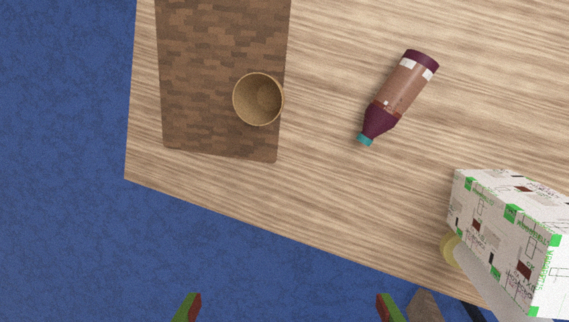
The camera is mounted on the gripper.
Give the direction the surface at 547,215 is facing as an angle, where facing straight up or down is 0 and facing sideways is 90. 90°
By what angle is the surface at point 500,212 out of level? 90°
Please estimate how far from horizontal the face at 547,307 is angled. 0°
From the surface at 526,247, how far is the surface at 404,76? 28.3 cm
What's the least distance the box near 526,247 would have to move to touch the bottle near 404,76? 15.6 cm
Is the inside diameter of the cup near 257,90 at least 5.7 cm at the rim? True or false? true
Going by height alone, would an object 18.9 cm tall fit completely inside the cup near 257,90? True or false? false
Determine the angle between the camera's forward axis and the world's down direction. 20°
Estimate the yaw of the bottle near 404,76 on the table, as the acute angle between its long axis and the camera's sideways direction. 60°
